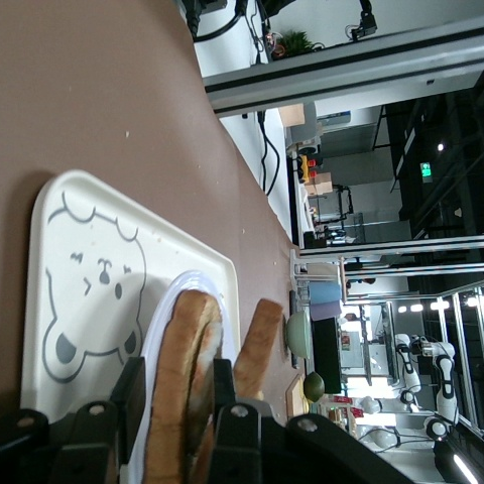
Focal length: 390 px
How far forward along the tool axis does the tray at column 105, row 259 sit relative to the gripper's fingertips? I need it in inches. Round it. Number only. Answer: 4
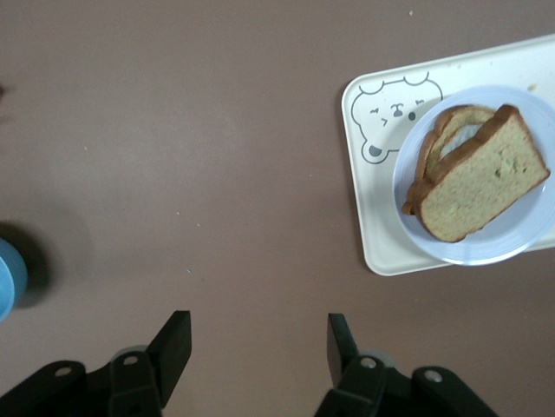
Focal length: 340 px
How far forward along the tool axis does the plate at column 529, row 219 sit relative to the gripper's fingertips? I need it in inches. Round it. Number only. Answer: 11
